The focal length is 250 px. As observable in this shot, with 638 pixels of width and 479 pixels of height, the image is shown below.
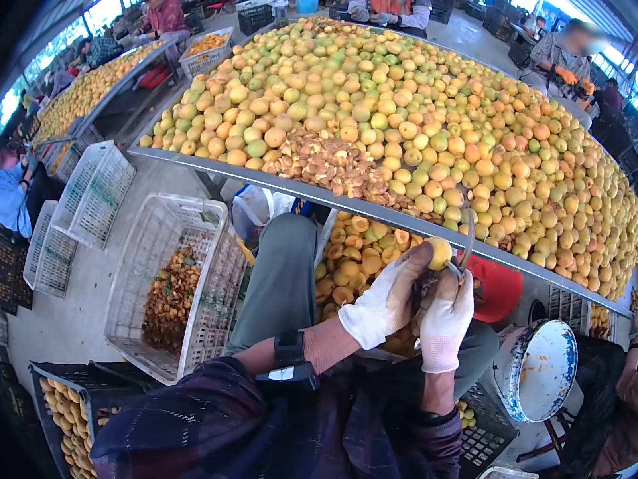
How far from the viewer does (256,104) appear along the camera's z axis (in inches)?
20.41

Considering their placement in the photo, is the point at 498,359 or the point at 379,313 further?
the point at 498,359

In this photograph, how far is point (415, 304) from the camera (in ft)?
0.984

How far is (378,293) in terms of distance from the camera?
10.63 inches

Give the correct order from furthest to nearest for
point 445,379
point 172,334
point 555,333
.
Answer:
point 172,334, point 555,333, point 445,379

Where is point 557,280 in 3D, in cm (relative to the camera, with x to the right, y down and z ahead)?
(54.1, 9.4, 35.0)

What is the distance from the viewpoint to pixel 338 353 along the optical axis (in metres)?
0.275

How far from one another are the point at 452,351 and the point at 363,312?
0.120 metres

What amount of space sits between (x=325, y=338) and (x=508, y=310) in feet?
2.759

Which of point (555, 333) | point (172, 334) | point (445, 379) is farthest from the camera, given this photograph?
point (172, 334)

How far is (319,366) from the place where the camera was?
0.275 meters

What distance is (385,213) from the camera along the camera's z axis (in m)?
0.436

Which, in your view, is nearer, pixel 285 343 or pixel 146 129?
pixel 285 343

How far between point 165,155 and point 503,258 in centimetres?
82.1

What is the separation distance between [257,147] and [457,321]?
0.487 meters

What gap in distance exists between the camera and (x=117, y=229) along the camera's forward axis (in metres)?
1.001

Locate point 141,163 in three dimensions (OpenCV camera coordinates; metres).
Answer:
(-1.066, -0.449, 1.119)

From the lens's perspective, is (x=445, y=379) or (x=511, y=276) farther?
(x=511, y=276)

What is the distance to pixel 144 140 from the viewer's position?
54.6 centimetres

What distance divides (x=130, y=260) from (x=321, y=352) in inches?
29.72

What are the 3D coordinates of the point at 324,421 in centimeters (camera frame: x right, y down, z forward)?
(0.1, 17.5, 18.9)

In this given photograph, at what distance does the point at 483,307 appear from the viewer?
2.454 ft

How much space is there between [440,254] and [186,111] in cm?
67.6
